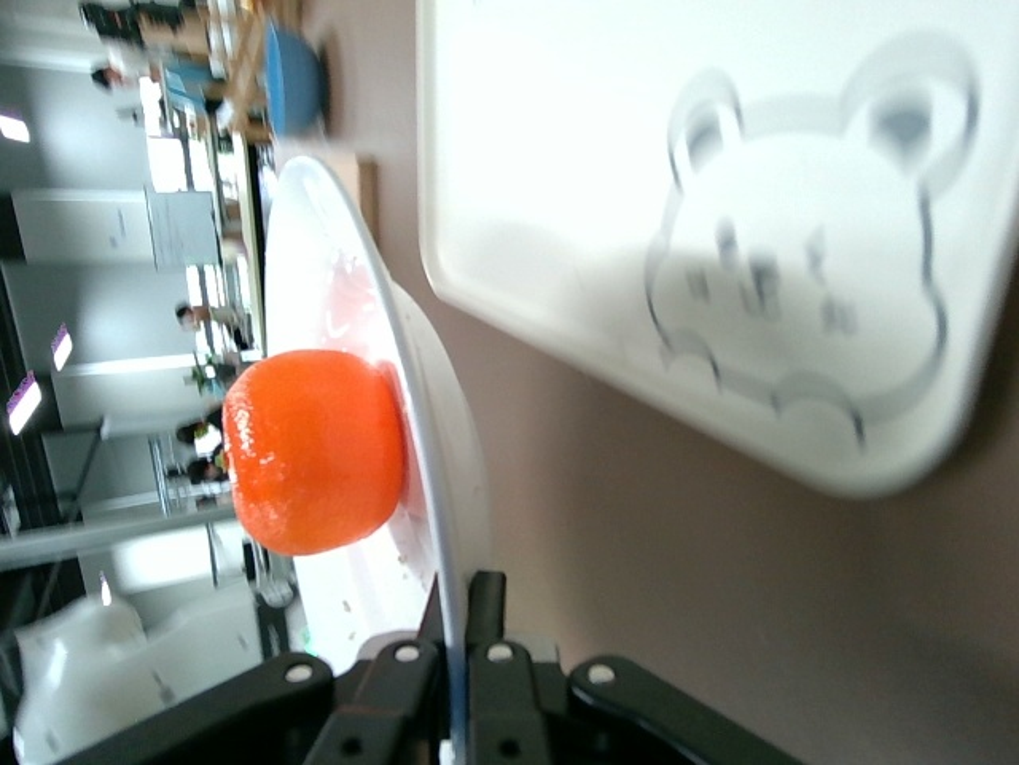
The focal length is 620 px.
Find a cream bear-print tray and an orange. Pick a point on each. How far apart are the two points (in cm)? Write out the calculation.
Cream bear-print tray: at (741, 207), depth ~ 19.2 cm
Orange: at (312, 426), depth ~ 19.4 cm
Offset across the image ~ 15.1 cm
Depth offset = 19.4 - 19.2 = 0.2 cm
Distance = sqrt(offset across the image**2 + depth offset**2) = sqrt(15.1**2 + 0.2**2) = 15.1 cm
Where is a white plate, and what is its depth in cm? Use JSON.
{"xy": [335, 298], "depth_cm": 24.5}
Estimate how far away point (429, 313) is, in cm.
46.3
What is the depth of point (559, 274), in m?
0.29
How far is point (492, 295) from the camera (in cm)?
36.1
